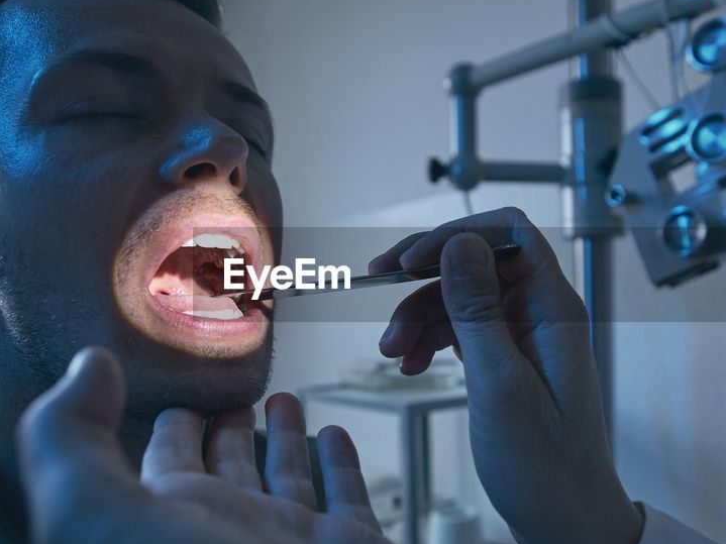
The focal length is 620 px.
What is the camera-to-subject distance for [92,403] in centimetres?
26

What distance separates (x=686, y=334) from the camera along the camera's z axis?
3.86 feet

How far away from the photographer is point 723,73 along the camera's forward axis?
2.12ft

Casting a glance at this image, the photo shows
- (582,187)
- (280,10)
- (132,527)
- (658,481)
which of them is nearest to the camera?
(132,527)

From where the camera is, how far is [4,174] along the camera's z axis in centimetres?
47

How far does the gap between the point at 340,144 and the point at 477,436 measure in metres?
1.04

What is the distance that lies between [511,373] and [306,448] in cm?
16

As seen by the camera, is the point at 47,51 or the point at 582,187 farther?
the point at 582,187

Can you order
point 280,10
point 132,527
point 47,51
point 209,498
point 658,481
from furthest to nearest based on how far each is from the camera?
point 658,481
point 280,10
point 47,51
point 209,498
point 132,527

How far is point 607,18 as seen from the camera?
0.75m

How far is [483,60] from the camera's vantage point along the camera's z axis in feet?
4.90

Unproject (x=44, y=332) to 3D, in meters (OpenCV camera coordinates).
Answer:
(-0.24, 0.05, 0.47)

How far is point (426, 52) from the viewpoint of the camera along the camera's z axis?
1554mm

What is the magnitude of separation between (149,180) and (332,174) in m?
0.95

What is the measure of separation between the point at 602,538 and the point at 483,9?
4.36ft

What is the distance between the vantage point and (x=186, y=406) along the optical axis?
1.49ft

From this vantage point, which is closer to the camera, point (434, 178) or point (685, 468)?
point (434, 178)

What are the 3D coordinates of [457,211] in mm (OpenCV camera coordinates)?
(206, -130, 1319)

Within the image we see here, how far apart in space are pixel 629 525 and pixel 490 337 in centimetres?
19

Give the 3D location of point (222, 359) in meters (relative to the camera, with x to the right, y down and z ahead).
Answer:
(-0.10, 0.07, 0.47)

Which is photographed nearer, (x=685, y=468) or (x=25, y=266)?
(x=25, y=266)

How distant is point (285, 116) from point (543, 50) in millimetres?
386

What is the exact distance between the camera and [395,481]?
153 cm
